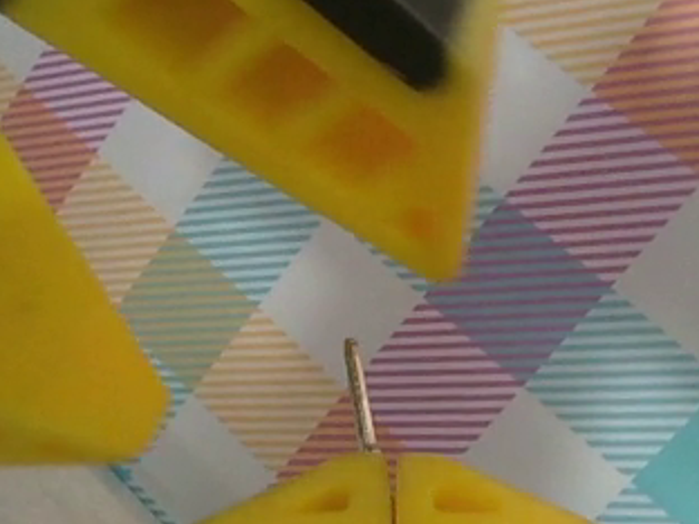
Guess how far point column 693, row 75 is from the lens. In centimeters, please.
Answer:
I'd estimate 52.6 cm.
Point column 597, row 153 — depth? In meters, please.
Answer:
Approximately 0.552 m.
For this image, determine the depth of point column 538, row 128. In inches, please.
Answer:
About 22.2 in.
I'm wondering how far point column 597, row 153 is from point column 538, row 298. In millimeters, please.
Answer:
approx 102 mm
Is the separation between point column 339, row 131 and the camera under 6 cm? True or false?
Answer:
False.
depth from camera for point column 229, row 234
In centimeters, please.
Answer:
That's 64.9 cm.
